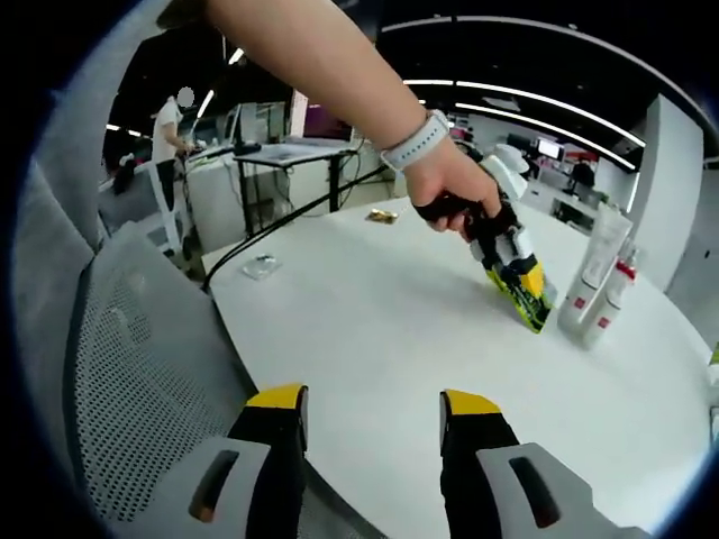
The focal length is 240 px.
the spot at pixel <545, 122> compared to the spot at pixel <275, 180>, nearer ... The spot at pixel <275, 180>
nearest to cam (the spot at pixel <297, 356>|the spot at pixel <556, 230>) ... The spot at pixel <297, 356>
estimated depth of the spot at pixel <442, 158> ... 0.186 m
farther from lens, the spot at pixel <502, 277> or the spot at pixel <276, 381> ... The spot at pixel <502, 277>
measured distance the spot at pixel <545, 122> to the spot at pixel <502, 277> ... 6.190 m
d(the spot at pixel <276, 381>, the spot at pixel <297, 356>) ... 0.034 m
